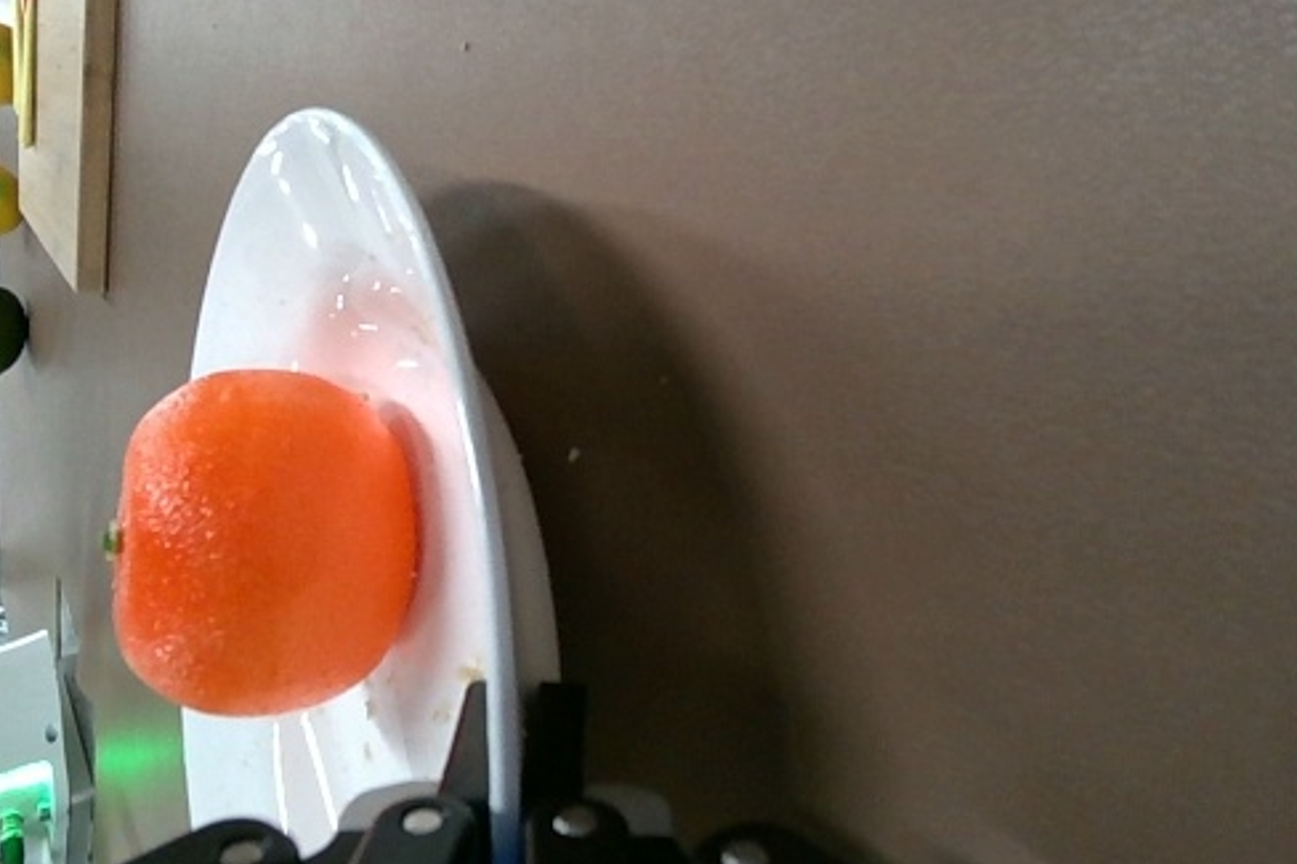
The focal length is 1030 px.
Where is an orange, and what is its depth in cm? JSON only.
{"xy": [264, 527], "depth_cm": 18.5}
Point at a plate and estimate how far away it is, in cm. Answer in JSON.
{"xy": [330, 288], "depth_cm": 23.1}
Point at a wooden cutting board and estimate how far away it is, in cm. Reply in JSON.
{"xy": [65, 168], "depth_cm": 63.0}
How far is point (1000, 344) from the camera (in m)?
0.117
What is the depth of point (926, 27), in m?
0.125
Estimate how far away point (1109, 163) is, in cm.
10.6
